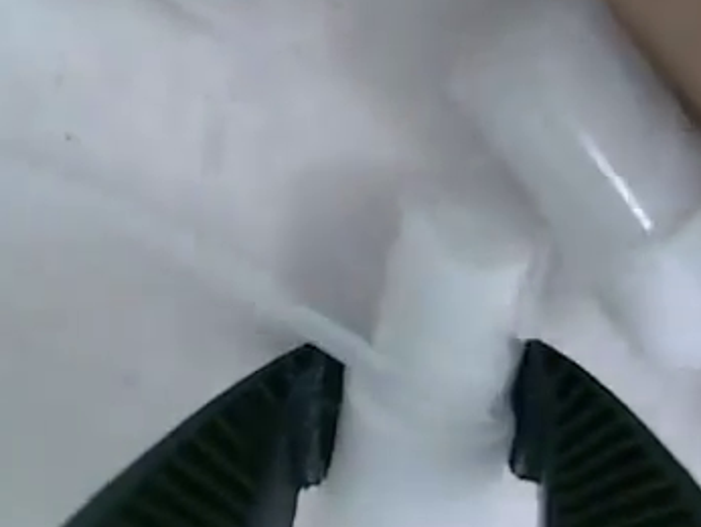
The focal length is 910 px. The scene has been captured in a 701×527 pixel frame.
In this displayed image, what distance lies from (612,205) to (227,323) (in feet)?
0.183

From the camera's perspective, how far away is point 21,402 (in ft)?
0.433

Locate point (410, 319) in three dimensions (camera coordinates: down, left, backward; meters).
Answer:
(0.007, -0.008, -0.118)

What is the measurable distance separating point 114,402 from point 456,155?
0.059 metres

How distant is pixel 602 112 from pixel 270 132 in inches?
1.74

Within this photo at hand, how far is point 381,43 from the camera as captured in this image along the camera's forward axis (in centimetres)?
11.6

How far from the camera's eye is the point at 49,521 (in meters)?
0.137

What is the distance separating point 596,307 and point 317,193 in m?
0.041

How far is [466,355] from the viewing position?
0.119 metres

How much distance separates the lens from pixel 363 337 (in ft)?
0.409

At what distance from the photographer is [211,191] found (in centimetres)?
12.2

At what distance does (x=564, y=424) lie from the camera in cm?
11.3

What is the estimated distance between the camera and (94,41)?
11.8 centimetres

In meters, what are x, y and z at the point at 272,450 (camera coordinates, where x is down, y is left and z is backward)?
(0.024, 0.010, -0.116)

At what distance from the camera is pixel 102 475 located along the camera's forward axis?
134 mm

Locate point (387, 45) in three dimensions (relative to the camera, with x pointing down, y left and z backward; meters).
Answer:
(-0.028, -0.005, -0.116)

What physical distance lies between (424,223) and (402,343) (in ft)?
0.055
